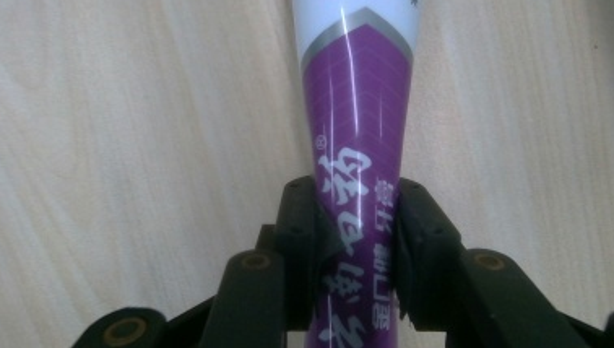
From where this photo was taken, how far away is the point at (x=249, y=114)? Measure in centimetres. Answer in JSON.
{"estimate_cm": 11.3}
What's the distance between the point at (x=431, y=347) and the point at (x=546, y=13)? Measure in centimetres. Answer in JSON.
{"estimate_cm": 11.5}
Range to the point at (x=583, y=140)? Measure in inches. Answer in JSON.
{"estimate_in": 4.4}
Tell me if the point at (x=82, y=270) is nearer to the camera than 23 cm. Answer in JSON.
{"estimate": true}
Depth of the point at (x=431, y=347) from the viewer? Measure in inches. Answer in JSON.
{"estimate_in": 4.7}
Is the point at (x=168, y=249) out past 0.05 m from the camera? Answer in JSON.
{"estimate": true}
